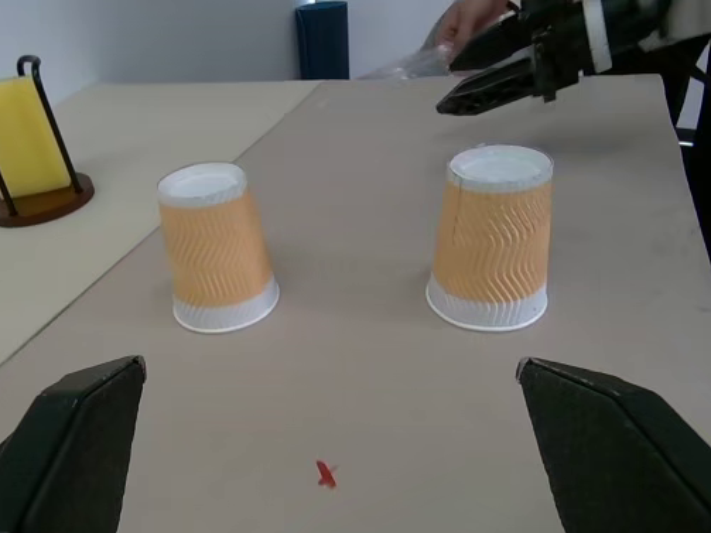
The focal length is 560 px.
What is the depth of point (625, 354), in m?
0.281
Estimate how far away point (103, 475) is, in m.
0.080
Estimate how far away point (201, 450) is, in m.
0.268
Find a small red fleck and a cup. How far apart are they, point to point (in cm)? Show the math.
Small red fleck: at (327, 472), depth: about 24.8 cm
Cup: at (489, 269), depth: about 29.4 cm
Gap across the image: about 13.0 cm
Depth gap = 29.4 - 24.8 = 4.6 cm
Total distance = sqrt(gap across the image^2 + depth gap^2) = sqrt(13.0^2 + 4.6^2) = 13.8 cm
